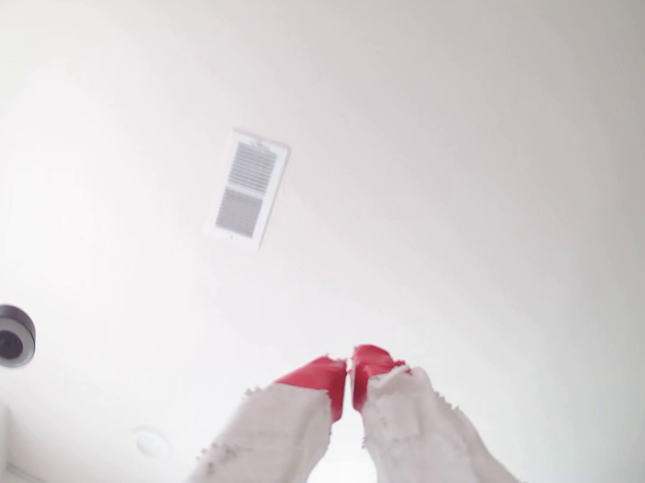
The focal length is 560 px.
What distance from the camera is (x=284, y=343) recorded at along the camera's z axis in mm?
1285

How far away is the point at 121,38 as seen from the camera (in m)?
1.12

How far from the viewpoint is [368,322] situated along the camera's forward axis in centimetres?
127.2

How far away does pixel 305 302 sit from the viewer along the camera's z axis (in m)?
1.26

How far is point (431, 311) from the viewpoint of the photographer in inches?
49.88

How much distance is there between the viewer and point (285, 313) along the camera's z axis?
1269 mm

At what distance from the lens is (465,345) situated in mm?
1287
